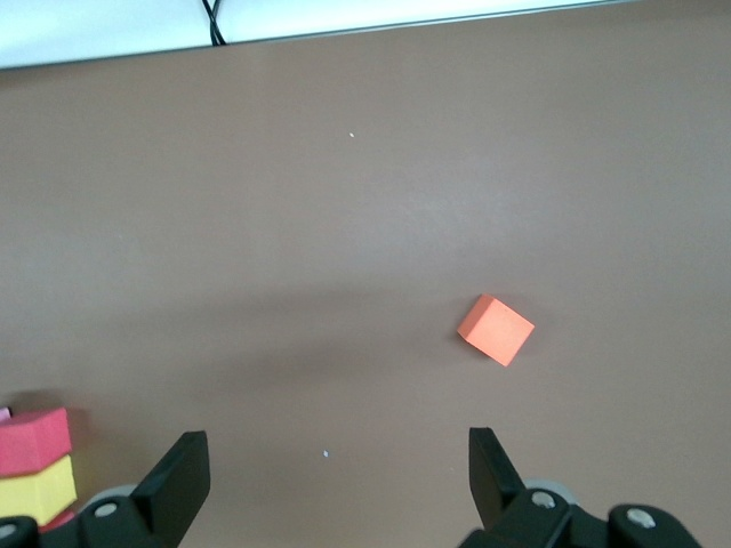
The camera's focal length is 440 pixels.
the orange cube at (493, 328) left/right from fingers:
right by 16.5cm
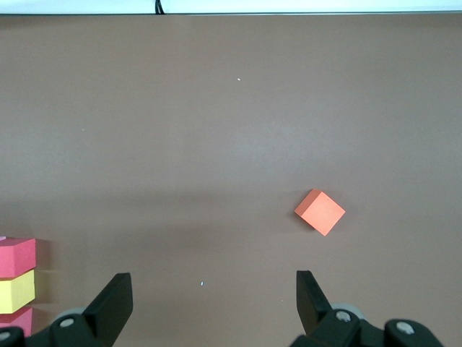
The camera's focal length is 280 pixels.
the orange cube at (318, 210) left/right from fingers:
right by 17.4cm
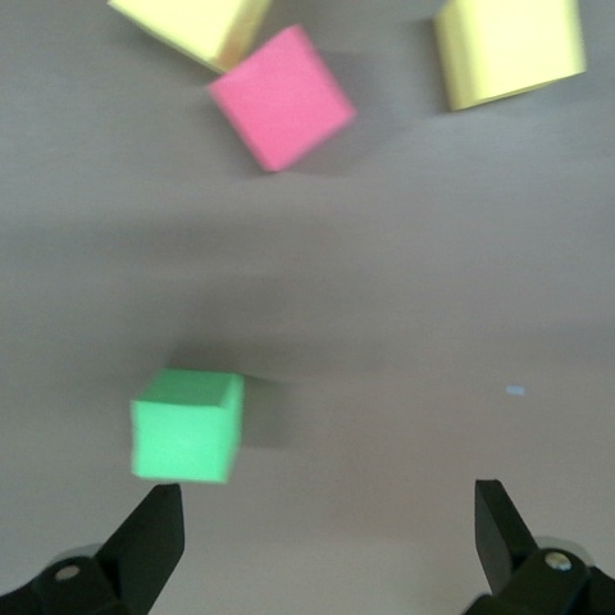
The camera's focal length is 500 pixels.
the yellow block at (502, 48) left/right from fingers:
right by 9.3cm
